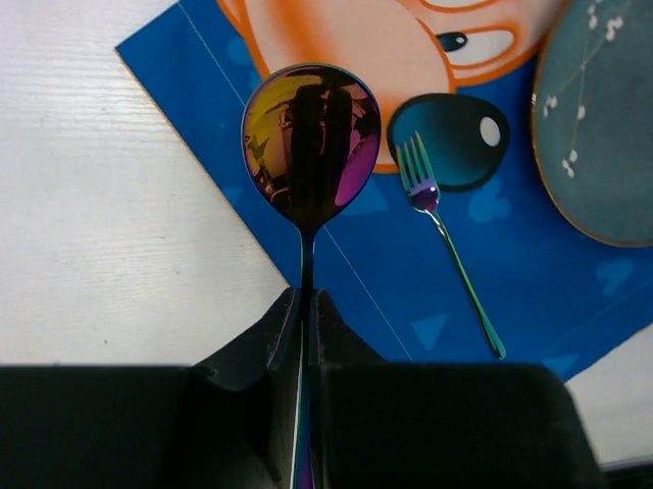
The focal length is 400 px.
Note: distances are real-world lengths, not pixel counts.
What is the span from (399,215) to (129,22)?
20.4 cm

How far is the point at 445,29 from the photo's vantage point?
9.97 inches

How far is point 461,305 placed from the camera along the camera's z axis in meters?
0.315

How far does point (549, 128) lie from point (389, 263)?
0.467 ft

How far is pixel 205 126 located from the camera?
0.803 feet

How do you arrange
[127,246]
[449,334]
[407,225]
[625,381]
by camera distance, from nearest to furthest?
[127,246], [407,225], [449,334], [625,381]

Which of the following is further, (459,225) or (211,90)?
(459,225)

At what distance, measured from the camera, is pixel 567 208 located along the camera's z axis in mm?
282

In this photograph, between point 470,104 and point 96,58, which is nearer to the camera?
point 96,58

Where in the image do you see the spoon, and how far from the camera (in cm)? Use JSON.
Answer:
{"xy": [311, 143], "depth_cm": 10.7}

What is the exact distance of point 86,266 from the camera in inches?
10.11

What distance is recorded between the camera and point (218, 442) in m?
0.042

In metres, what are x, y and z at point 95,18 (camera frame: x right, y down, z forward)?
(-0.127, -0.129, 0.219)

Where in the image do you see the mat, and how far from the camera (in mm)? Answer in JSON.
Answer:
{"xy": [398, 295], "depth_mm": 302}

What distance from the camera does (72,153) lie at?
23.7 cm

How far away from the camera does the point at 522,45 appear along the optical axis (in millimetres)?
262

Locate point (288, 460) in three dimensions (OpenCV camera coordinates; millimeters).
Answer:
(-7, 44, 82)

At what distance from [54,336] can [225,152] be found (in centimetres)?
17.1

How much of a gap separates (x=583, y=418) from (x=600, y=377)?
0.146 ft
